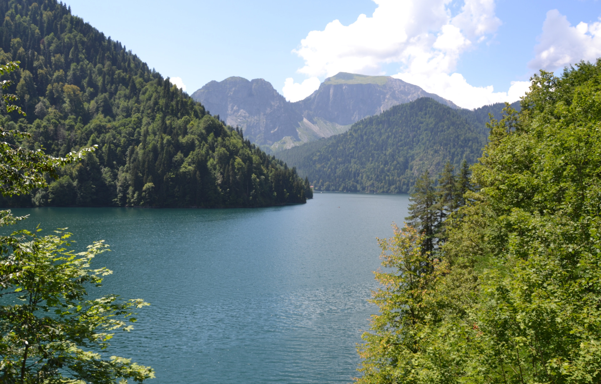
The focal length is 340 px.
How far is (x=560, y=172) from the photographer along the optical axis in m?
24.9

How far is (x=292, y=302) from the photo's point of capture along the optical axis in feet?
150

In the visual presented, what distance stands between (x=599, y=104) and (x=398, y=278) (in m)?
20.9

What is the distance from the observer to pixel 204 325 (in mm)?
37500

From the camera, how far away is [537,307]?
14266mm

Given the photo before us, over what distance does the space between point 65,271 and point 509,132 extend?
4670cm

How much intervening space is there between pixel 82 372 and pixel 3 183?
5891 mm

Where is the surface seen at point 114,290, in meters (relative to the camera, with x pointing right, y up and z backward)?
(-24.44, -12.89, -45.06)

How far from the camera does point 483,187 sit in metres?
40.8

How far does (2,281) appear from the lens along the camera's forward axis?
28.4 ft

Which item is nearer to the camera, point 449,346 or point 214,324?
point 449,346

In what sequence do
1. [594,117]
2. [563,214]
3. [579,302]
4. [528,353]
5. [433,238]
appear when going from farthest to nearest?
1. [433,238]
2. [594,117]
3. [563,214]
4. [528,353]
5. [579,302]

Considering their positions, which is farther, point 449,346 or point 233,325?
point 233,325

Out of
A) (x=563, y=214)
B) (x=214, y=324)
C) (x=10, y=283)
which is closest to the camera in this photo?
(x=10, y=283)

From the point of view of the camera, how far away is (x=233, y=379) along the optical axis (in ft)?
91.4

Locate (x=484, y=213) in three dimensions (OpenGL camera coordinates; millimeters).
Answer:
(19750, -2248, -36844)

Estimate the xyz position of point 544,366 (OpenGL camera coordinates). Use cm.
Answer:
(986, -704, -1388)

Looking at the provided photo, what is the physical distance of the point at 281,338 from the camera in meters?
35.4

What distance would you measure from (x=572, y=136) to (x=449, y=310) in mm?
15552

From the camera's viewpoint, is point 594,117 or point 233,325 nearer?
point 594,117

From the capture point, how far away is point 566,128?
25031mm

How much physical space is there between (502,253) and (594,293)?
42.6ft

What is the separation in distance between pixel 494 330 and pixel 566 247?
6.53m
